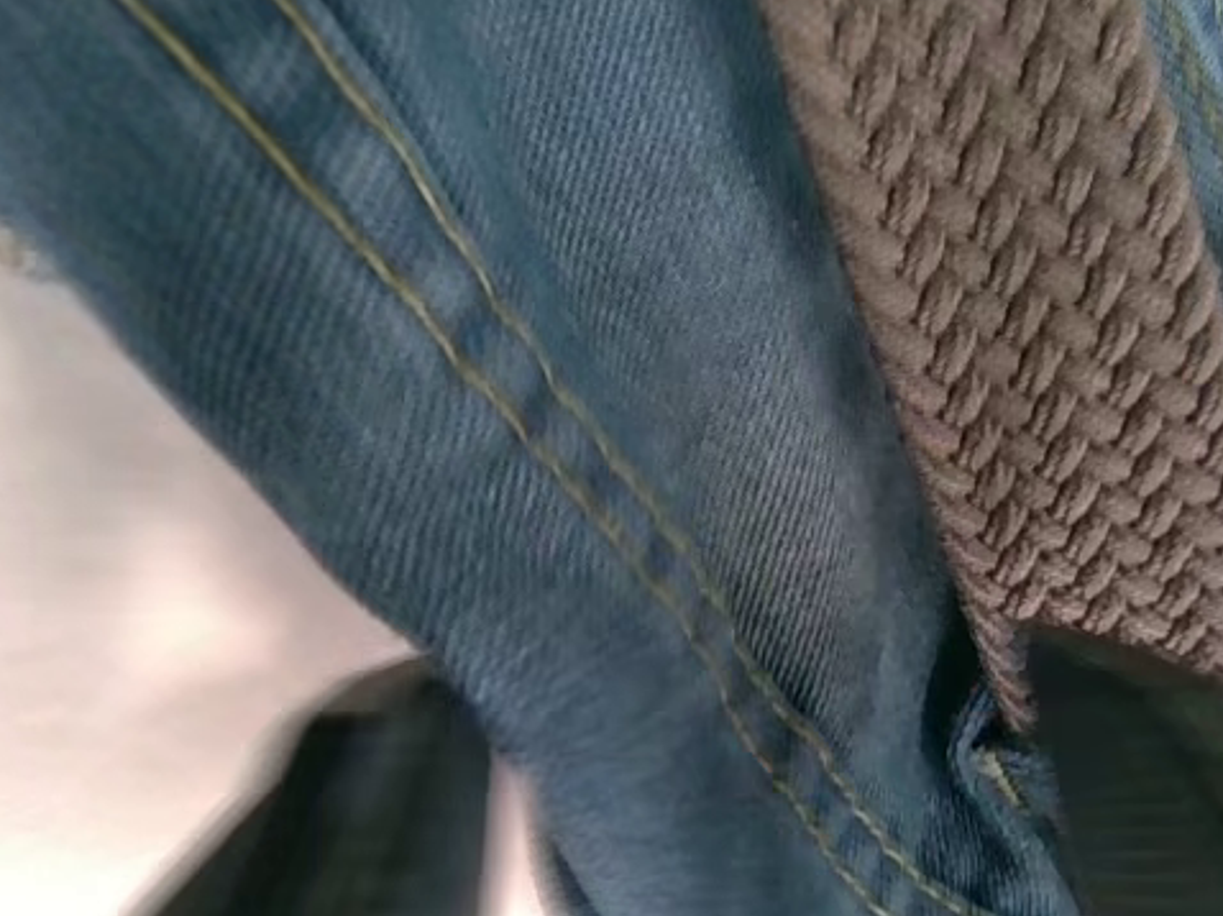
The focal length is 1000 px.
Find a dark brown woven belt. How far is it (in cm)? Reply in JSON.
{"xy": [983, 116], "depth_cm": 9.6}
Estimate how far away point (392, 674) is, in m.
0.085
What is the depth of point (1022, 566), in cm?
11.5
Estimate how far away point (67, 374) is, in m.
0.082
